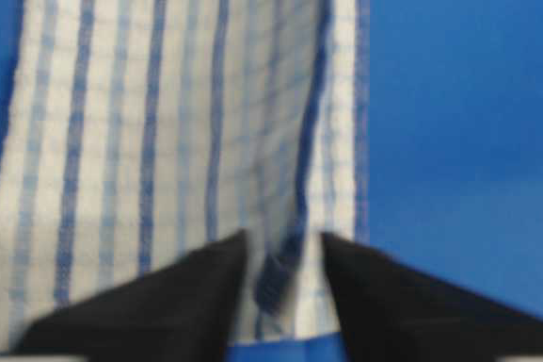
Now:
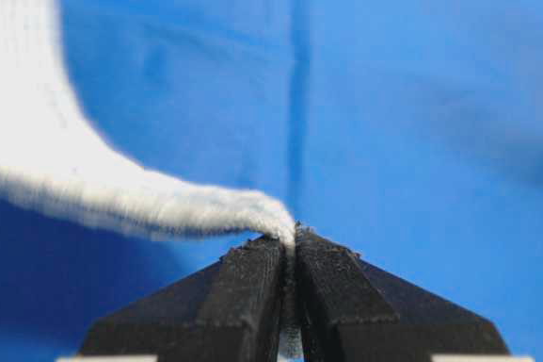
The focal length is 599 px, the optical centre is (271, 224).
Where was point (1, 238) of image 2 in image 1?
out of view
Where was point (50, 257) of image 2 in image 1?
out of view
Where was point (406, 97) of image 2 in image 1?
out of view
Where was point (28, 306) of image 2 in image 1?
out of view
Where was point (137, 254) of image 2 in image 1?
out of view
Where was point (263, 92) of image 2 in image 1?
out of view
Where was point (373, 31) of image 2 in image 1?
out of view
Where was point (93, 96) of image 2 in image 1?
out of view
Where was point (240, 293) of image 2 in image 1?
on the gripper
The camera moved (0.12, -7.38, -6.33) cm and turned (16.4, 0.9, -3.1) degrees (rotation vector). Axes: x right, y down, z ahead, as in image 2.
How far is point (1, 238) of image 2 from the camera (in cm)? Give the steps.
Match in image 1: out of view, so can't triangulate
Estimated depth ≈ 32.5 cm
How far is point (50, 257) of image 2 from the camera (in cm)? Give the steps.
Match in image 1: out of view, so can't triangulate
Estimated depth ≈ 32.8 cm
